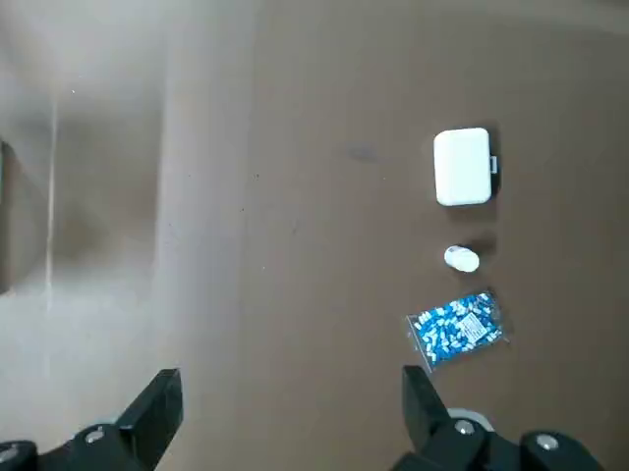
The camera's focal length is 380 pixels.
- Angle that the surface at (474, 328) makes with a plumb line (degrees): 86°
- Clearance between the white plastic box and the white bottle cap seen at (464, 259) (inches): 2.4 in
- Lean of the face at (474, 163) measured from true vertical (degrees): 87°
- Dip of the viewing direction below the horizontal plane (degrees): 85°
